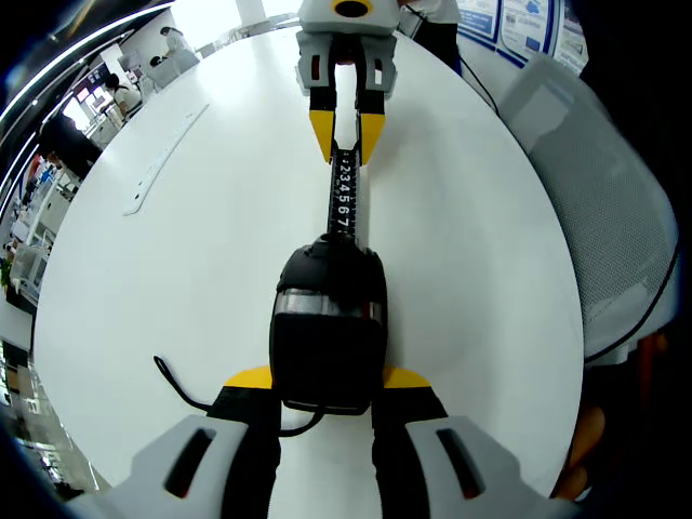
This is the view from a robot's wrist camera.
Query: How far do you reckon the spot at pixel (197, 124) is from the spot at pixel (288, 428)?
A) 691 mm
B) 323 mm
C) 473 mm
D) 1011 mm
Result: C) 473 mm
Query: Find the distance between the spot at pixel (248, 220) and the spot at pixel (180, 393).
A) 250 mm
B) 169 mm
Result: B) 169 mm
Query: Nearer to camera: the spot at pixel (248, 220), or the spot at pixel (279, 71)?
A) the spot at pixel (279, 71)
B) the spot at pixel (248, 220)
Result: B) the spot at pixel (248, 220)
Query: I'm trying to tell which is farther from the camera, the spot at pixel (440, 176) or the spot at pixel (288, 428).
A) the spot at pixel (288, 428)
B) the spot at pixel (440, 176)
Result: B) the spot at pixel (440, 176)
